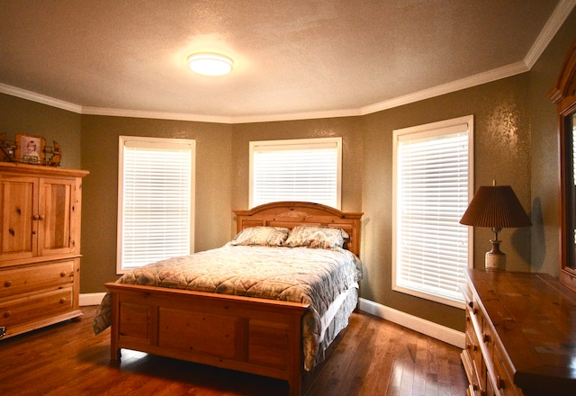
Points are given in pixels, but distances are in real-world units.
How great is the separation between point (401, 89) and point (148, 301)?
3193 mm

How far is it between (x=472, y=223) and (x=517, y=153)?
3.05 feet

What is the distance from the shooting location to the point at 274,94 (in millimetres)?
3830

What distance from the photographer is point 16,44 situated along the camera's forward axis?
8.71 feet

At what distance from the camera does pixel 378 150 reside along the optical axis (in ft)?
13.5

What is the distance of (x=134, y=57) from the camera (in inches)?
113

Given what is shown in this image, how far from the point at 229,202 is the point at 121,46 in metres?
2.61

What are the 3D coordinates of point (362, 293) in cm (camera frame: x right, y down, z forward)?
(95, 122, 427)

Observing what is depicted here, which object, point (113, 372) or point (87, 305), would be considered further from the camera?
point (87, 305)

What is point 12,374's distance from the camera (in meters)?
2.56

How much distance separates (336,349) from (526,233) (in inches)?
75.1

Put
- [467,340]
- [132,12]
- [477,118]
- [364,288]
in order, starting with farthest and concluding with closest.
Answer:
1. [364,288]
2. [477,118]
3. [467,340]
4. [132,12]

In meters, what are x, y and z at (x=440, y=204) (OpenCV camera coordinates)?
(1.56, 0.07, 3.43)

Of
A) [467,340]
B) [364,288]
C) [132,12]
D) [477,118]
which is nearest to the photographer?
[132,12]

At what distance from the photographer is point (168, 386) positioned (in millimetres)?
2428

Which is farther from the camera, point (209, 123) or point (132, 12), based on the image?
point (209, 123)

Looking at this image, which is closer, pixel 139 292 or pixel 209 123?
pixel 139 292

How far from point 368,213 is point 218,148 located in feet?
7.59

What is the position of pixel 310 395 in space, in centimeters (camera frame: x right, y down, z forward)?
(15, 137, 233)

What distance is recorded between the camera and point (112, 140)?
450 cm

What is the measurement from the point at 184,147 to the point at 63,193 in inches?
62.5

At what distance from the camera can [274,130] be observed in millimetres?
4770

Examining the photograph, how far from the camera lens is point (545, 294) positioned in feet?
5.55
